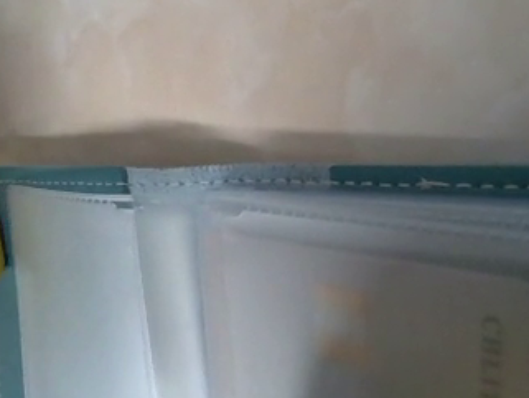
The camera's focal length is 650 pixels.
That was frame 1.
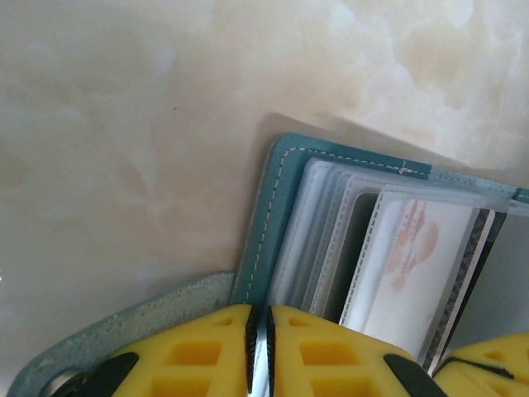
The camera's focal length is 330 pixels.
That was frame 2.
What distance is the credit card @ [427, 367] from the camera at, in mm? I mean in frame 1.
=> 90
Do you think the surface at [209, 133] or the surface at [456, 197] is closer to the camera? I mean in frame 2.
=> surface at [209, 133]
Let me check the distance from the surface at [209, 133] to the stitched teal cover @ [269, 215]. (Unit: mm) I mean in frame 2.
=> 25
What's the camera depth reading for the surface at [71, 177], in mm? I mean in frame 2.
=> 68
